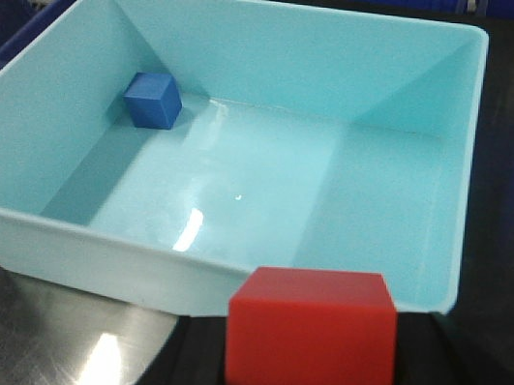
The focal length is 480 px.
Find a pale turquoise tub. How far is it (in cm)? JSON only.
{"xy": [259, 184], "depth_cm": 39.6}
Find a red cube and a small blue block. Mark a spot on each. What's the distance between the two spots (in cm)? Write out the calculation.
Red cube: pixel (311, 362), depth ≈ 9.4 cm
Small blue block: pixel (153, 102), depth ≈ 41.6 cm
Offset in the image plane ≈ 18.5 cm
Depth offset = 41.6 - 9.4 = 32.2 cm
Straight-line distance = sqrt(offset in the image plane^2 + depth offset^2) = sqrt(18.5^2 + 32.2^2) = 37.1 cm
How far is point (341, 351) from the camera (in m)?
0.093
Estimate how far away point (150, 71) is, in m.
0.456
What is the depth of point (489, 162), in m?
0.411
